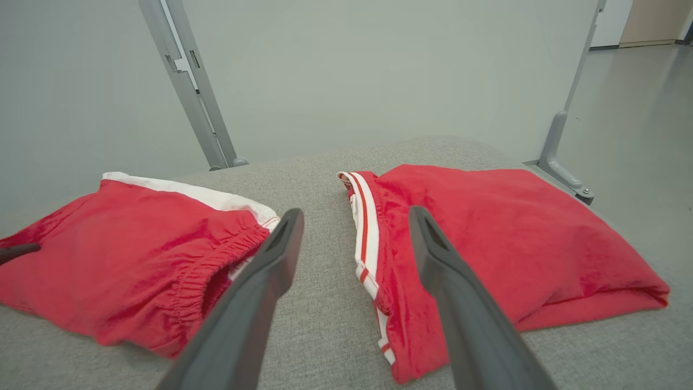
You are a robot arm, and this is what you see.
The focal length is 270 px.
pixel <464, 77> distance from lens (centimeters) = 68
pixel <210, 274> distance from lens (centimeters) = 16
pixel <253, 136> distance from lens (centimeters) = 68
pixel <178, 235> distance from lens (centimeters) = 20
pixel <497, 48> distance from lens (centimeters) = 65
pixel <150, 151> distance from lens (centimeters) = 65
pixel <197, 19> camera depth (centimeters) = 53
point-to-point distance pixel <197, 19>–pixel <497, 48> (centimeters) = 68
